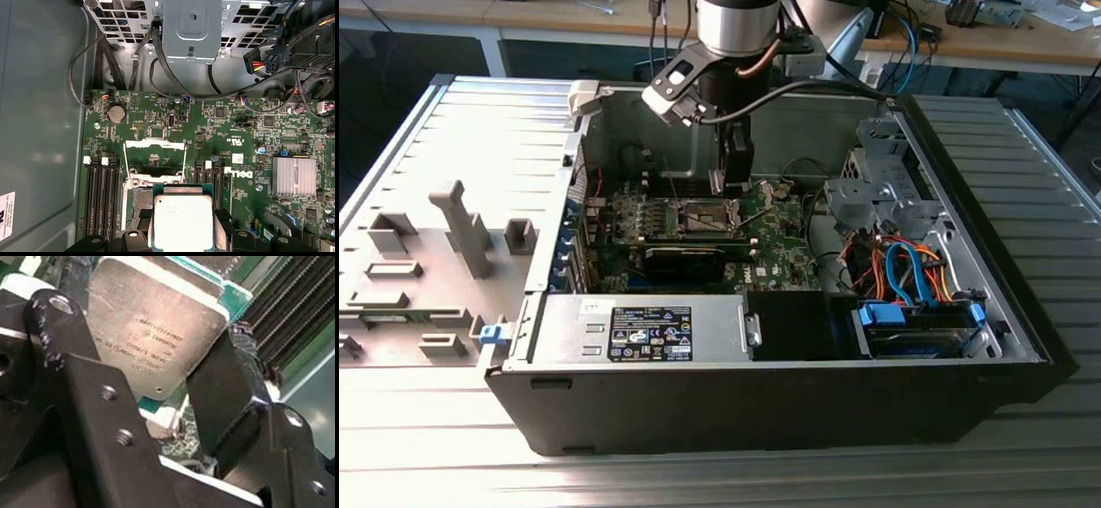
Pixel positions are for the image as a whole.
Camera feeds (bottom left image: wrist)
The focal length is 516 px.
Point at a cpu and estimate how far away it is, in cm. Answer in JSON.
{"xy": [157, 328], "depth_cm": 14.9}
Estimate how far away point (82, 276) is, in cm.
14.1
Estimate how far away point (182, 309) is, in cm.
14.6
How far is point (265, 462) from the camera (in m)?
0.108
